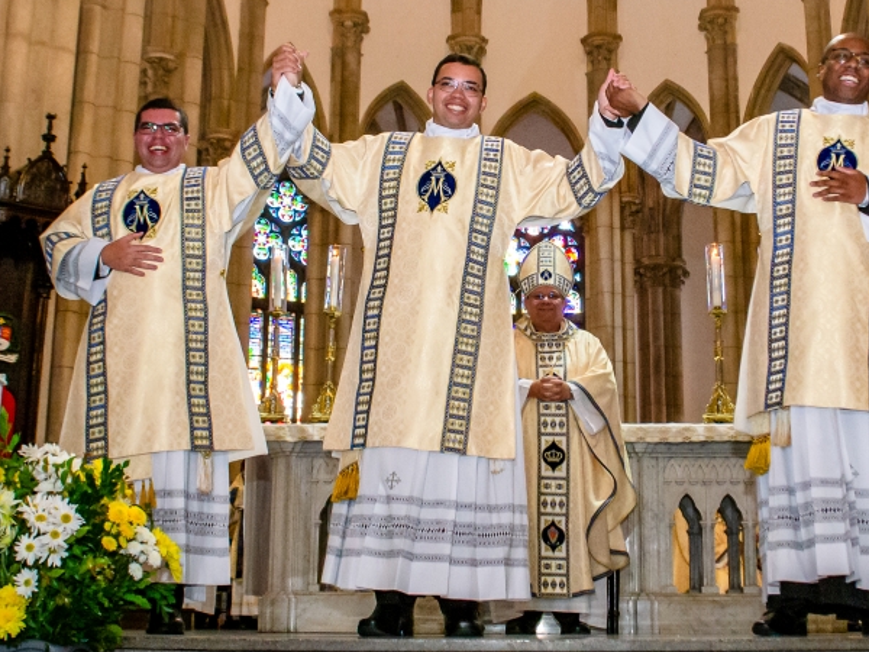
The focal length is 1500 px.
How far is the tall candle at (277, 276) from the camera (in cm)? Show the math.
Edge pixels: (278, 246), (276, 312)
Physical size: about 38.2 cm
Size in the image = sqrt((278 - 276)^2 + (312 - 246)^2) = 66 px
Distance from the camera = focal length * physical size / size in the image = 1500 * 38.2 / 66 = 868.2 cm
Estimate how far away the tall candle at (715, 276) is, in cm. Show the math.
Edge pixels: (714, 242), (716, 308)
Physical size: about 37.7 cm
Size in the image = sqrt((716 - 714)^2 + (308 - 242)^2) = 66 px
Distance from the camera = focal length * physical size / size in the image = 1500 * 37.7 / 66 = 856.8 cm
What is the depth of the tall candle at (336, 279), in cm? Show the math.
Edge pixels: (339, 244), (332, 314)
Physical size: about 40.1 cm
Size in the image = sqrt((339 - 332)^2 + (314 - 244)^2) = 70 px
Distance from the camera = focal length * physical size / size in the image = 1500 * 40.1 / 70 = 859.3 cm
